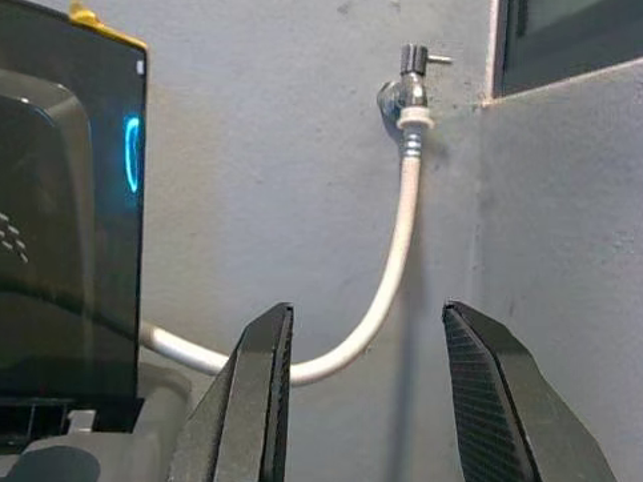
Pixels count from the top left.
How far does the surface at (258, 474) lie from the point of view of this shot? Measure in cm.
I'd say 6.8 centimetres.

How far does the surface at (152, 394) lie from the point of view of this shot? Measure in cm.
I'd say 39.2 centimetres.

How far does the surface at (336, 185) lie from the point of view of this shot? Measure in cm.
I'd say 58.5 centimetres.

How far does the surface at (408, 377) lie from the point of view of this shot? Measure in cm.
I'd say 56.1 centimetres.

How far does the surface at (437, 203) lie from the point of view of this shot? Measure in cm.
I'd say 60.4 centimetres.

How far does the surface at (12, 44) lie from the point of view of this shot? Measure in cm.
I'd say 34.8 centimetres.

